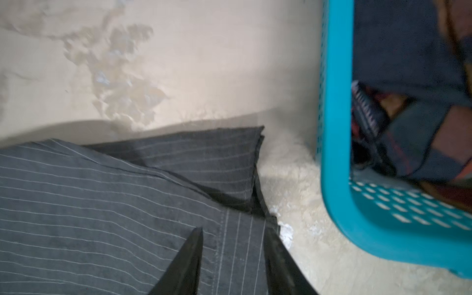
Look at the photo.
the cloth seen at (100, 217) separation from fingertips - 164mm
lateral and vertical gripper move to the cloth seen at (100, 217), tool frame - 140mm left, then 56mm down
